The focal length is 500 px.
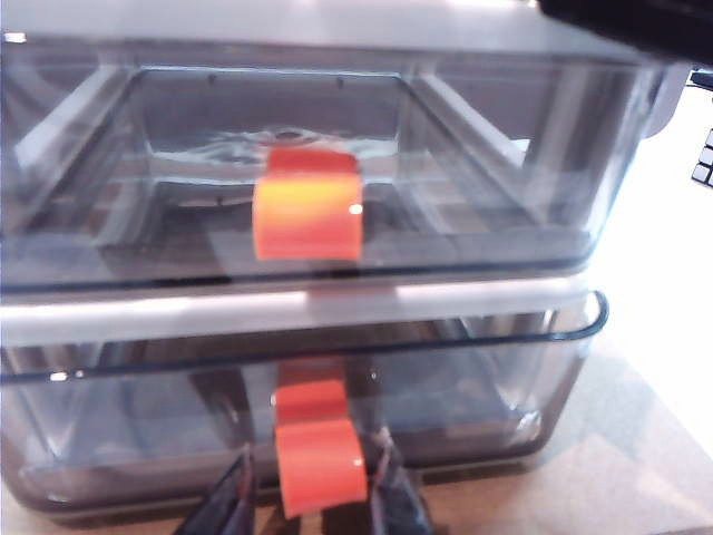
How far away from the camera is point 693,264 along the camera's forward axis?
434mm

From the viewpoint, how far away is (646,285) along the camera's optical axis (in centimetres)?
39.6

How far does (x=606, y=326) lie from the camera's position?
0.347 m

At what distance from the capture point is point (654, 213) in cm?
52.1

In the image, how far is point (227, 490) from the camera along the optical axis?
0.083m

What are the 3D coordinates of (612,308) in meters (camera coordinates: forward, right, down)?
(0.365, 0.177, 0.028)

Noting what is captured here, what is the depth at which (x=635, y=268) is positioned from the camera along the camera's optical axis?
420mm

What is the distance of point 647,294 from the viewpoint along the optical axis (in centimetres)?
38.6

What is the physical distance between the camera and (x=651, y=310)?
14.50 inches

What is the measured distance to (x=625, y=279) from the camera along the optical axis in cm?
40.4
